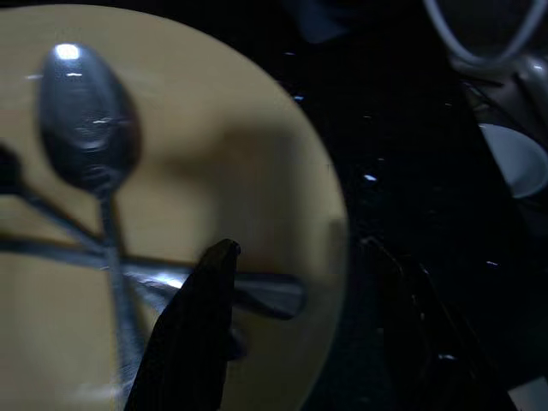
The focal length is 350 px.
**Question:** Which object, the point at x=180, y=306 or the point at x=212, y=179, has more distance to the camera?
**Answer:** the point at x=212, y=179

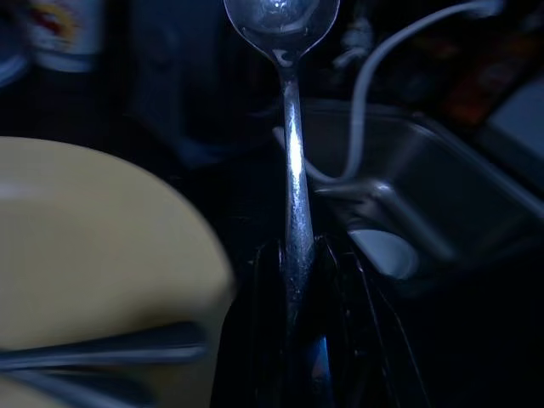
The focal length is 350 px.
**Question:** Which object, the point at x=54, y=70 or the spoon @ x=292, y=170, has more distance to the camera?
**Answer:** the point at x=54, y=70

